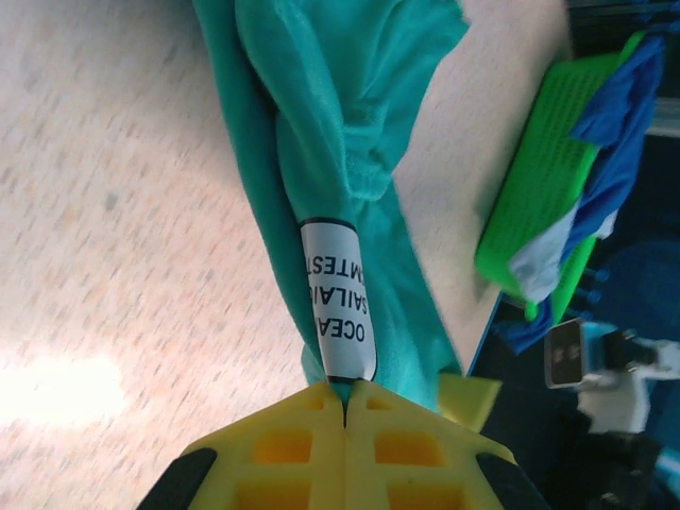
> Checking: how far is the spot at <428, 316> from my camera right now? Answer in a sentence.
The distance between the lens and the spot at <428, 316> is 24.8 centimeters.
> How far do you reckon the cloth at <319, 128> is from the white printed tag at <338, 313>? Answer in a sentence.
The vector from the cloth at <319, 128> to the white printed tag at <338, 313> has a length of 5.3 centimeters.
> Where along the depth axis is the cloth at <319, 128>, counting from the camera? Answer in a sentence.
The camera sees the cloth at <319, 128> at a depth of 11.5 centimeters.
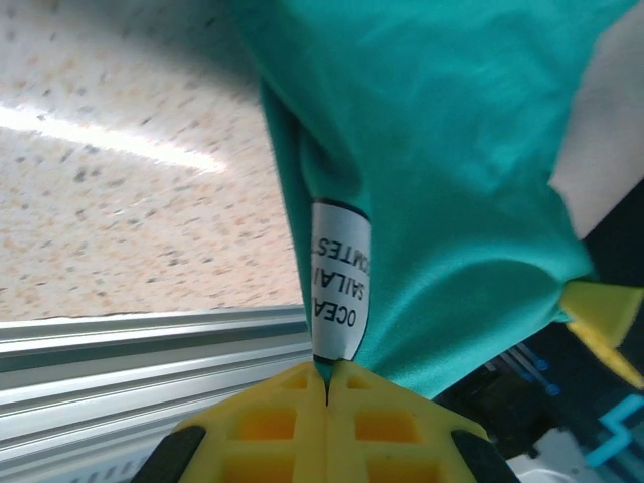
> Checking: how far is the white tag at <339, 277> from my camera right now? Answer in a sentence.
The distance between the lens and the white tag at <339, 277> is 9.3 centimeters.
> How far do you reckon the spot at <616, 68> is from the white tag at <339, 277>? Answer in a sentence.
The vector from the spot at <616, 68> to the white tag at <339, 277> has a length of 33.2 centimeters.
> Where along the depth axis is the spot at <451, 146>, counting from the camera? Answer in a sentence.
The camera sees the spot at <451, 146> at a depth of 19.3 centimeters.
